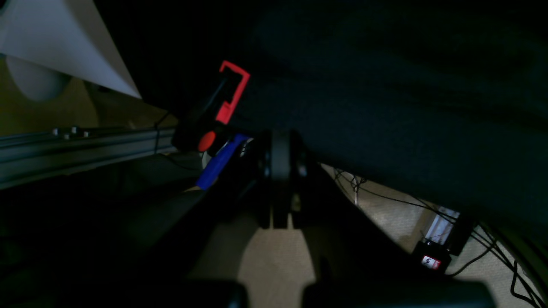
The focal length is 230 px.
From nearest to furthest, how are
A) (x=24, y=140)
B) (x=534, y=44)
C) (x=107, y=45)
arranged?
(x=534, y=44), (x=107, y=45), (x=24, y=140)

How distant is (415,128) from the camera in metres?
0.180

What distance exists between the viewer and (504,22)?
5.86 inches

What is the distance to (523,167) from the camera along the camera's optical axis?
0.159m

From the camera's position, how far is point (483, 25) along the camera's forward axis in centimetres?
15.3

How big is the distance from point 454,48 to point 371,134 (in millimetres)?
81

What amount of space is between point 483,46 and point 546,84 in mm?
45

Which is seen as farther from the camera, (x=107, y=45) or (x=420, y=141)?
(x=107, y=45)

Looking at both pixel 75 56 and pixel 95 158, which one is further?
pixel 95 158

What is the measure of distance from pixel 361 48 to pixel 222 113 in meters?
0.132

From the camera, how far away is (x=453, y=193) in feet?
0.585

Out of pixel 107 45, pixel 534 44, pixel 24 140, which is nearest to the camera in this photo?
pixel 534 44

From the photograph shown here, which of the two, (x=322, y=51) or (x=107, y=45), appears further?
(x=107, y=45)

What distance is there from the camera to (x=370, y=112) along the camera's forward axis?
0.625 feet

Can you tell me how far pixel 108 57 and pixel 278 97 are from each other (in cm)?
23.8

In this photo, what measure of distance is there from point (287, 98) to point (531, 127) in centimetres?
17.6

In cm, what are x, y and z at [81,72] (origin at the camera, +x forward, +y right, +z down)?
(31.9, -27.3, -11.6)

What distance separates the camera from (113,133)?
1.715 feet

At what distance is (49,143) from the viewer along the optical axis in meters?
0.426

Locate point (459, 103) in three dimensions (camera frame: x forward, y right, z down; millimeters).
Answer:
(167, 131, -38)

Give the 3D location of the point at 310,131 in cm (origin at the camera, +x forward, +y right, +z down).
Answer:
(21.1, 2.9, -2.3)

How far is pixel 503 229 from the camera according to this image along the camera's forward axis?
17.2 centimetres

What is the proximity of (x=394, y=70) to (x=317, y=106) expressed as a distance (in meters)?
0.065
